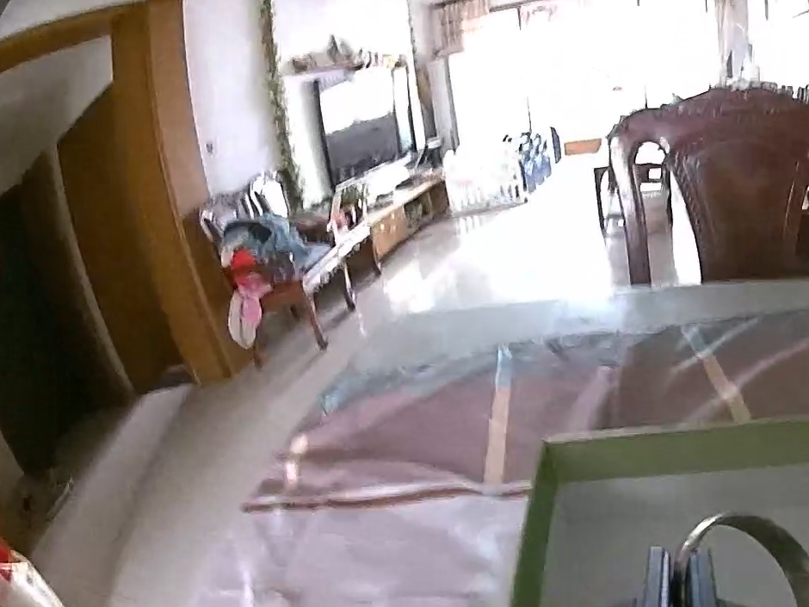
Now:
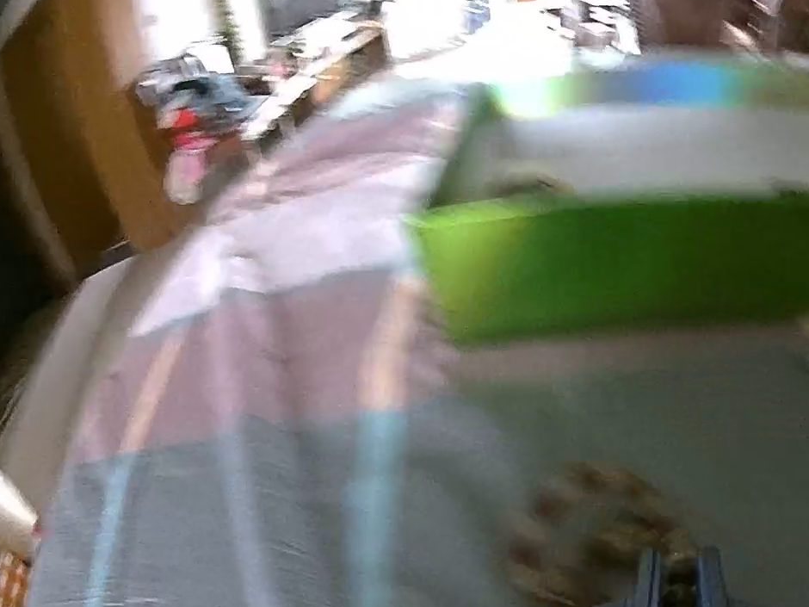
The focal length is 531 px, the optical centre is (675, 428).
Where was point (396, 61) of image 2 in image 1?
[455, 215]
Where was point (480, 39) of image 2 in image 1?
[538, 199]
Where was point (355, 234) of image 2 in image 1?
out of view
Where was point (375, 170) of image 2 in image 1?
[419, 496]
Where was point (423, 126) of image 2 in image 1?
[471, 420]
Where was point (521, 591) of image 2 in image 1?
out of view
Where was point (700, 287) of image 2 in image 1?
out of view
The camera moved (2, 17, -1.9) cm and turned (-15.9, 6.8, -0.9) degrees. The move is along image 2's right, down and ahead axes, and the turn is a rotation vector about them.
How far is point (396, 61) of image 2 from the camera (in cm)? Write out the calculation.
Same point in image 1: (455, 215)
Lens distortion: too large to triangulate
Depth by eye ≈ 330.7 cm
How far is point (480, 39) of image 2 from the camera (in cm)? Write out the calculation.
Same point in image 1: (538, 199)
Lens distortion: too large to triangulate
Depth by eye ≈ 346.2 cm
